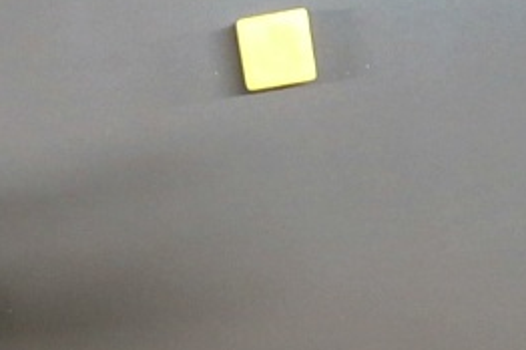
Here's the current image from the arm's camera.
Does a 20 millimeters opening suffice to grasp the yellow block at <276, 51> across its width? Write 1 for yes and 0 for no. 0
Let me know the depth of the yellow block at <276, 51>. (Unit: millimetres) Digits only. 538
